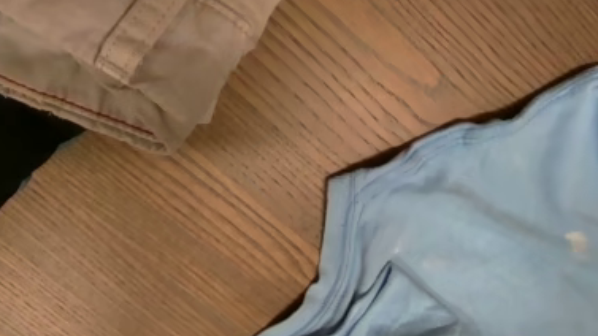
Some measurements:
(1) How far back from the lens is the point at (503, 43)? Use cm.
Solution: 30.0
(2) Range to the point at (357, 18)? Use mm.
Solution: 284
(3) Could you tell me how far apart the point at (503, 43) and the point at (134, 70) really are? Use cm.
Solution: 22.5
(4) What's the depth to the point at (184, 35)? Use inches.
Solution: 6.1
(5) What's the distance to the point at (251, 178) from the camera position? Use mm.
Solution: 296
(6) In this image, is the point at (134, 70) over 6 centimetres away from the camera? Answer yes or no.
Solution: yes
